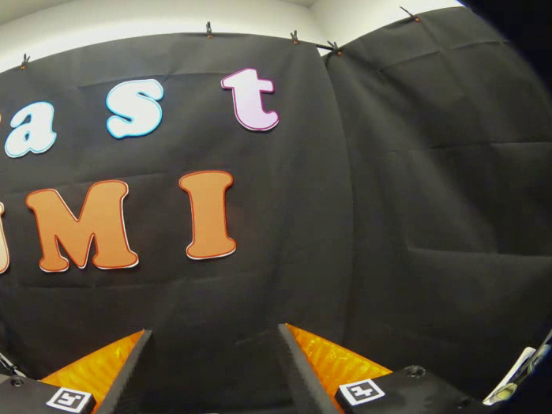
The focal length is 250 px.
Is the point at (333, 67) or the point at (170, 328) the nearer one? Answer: Looks like the point at (170, 328).
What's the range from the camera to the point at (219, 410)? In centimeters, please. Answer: It's about 82.4 cm away.
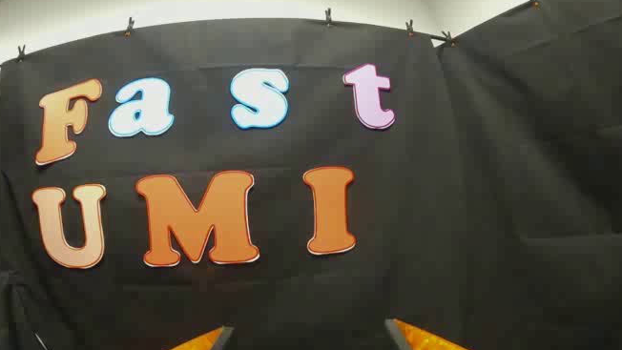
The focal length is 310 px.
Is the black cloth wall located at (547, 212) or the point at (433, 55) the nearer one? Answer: Looks like the black cloth wall located at (547, 212).
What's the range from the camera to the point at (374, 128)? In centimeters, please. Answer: It's about 110.7 cm away.
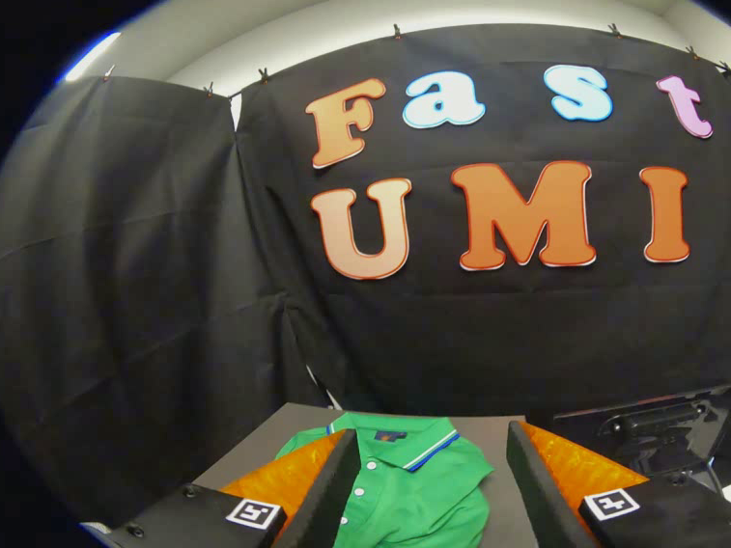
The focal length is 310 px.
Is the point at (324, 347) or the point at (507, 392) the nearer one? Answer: Looks like the point at (507, 392).
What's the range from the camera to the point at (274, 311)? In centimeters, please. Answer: It's about 95.6 cm away.
